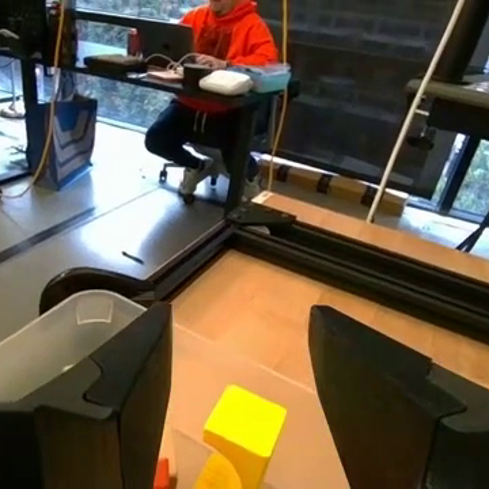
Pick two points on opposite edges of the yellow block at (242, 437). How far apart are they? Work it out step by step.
Physical size ≈ 2.9 cm
Edge pixels: (206, 421), (271, 451)
Size in the image = √((271 − 206)² + (451 − 421)²) = 72 px
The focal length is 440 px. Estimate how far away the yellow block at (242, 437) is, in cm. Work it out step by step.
Distance = focal length × physical size / size in the image = 440 × 2.9 / 72 = 17.7 cm
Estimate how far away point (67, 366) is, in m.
0.249
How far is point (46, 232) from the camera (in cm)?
220.7
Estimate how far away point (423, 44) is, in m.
2.581
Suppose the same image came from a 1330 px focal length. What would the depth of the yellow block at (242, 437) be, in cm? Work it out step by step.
Distance = focal length × physical size / size in the image = 1330 × 2.9 / 72 = 53.6 cm
